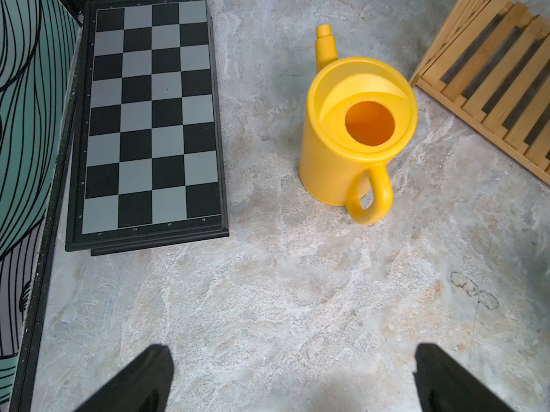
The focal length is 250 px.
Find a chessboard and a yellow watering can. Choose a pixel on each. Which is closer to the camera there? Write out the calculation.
Chessboard: pixel (147, 169), depth: about 28.1 cm
Yellow watering can: pixel (361, 121), depth: about 23.1 cm
Compare the depths: 23.1 < 28.1
Closer to the camera: yellow watering can
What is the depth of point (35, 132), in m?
0.345
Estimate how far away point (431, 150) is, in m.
0.336
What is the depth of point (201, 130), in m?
0.294
